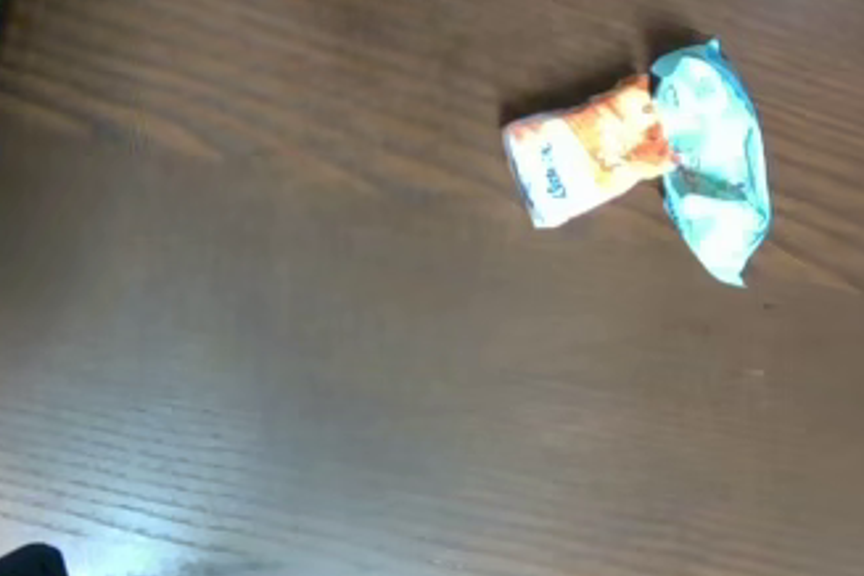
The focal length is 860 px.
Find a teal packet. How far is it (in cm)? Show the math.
Position in the image: (717, 191)
Edge pixels: (695, 46), (730, 283)
Span in the image = sqrt((730 - 695)**2 + (283 - 46)**2) = 240 px
Real span ~ 11.8 cm
Distance from the camera = focal length * real span / span in the image = 860 * 11.8 / 240 = 42.3 cm
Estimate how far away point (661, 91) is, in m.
0.401
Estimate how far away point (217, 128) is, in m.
0.398
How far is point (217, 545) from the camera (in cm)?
40.2
